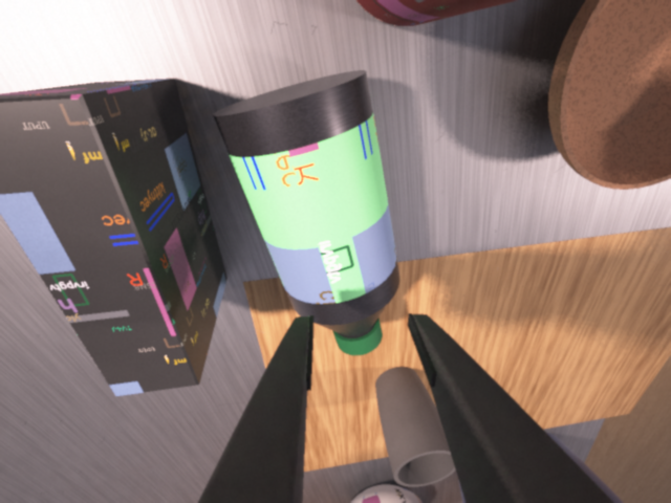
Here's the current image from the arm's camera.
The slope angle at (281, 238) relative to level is 39°.
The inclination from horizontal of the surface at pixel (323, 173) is 7°.
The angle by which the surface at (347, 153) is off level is 28°.
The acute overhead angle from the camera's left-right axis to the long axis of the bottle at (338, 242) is 76°.
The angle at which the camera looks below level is 58°.
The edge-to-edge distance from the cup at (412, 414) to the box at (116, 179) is 6.0 inches.
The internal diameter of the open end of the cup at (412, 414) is 1.6 inches.
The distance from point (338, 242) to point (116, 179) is 3.0 inches.
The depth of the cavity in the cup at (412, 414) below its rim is 2.7 inches.
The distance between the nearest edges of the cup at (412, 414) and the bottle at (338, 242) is 3.0 inches.
